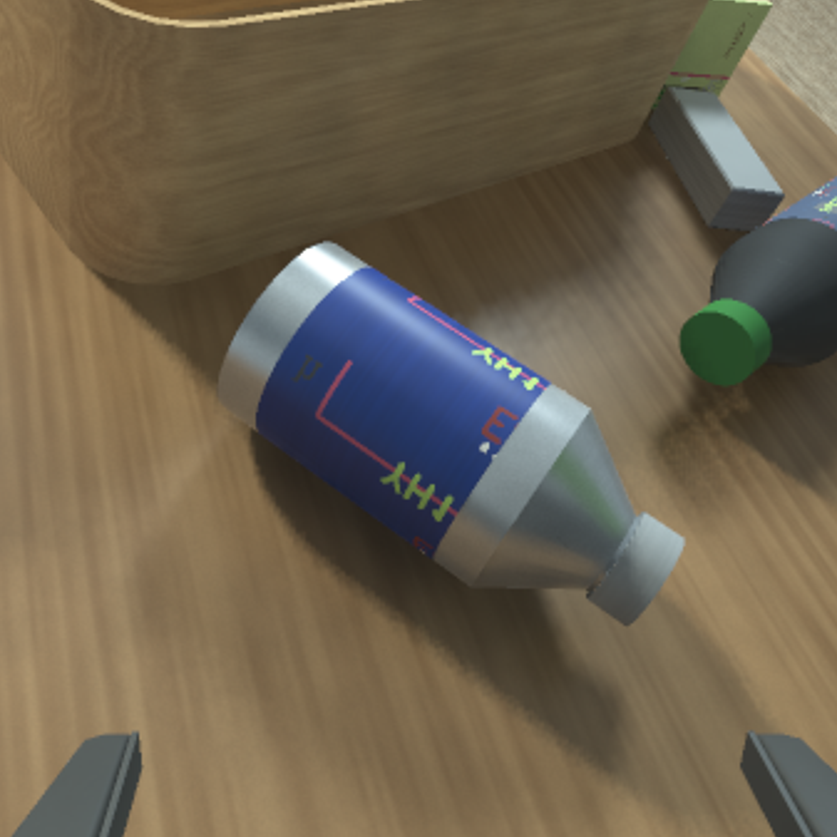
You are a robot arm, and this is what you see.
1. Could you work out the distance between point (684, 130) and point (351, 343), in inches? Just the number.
11.8
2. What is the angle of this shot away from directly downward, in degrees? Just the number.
42
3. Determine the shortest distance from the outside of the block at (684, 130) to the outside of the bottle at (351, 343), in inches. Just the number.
8.2
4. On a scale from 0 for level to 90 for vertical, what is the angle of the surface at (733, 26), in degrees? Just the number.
90
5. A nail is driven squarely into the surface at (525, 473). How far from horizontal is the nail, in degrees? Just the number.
57
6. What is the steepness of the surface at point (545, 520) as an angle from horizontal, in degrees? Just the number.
56
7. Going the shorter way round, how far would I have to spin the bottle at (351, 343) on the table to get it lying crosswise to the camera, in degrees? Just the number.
32
